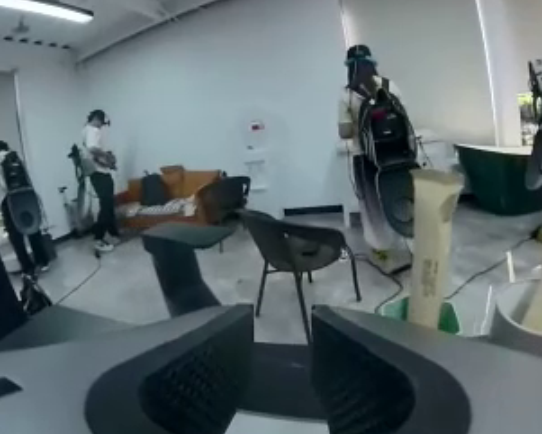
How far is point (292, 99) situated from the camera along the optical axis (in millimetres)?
2795

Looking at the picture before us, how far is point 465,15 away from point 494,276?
8.859 ft

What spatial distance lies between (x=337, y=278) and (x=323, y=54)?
7.438 feet

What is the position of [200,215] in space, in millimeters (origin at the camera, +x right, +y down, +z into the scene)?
(-731, -10, 2824)

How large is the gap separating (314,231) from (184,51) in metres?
3.045

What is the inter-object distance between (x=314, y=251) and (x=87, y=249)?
304.8 cm

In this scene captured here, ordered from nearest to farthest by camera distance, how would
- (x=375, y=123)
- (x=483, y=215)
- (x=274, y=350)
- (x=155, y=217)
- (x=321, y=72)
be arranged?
(x=274, y=350), (x=375, y=123), (x=483, y=215), (x=321, y=72), (x=155, y=217)

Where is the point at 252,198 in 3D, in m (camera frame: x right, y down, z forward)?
(-0.200, -0.194, 2.993)

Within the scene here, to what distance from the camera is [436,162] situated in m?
2.149

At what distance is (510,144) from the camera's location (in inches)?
89.53

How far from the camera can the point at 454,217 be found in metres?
2.254

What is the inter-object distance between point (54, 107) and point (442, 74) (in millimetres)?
5129

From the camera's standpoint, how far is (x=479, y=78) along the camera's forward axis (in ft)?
7.254

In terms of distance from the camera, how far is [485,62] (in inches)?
83.97

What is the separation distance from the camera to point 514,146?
2.190 metres

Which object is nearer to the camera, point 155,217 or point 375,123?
point 375,123

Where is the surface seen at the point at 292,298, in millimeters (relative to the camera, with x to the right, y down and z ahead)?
(134, 519, 1737)

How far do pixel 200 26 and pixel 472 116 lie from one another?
3365 mm

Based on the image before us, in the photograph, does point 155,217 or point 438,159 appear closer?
point 438,159

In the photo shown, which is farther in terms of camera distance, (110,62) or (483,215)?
(110,62)

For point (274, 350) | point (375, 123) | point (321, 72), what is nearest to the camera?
point (274, 350)

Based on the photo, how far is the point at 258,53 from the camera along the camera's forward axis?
2727 millimetres

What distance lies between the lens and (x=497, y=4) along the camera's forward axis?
5.920 feet
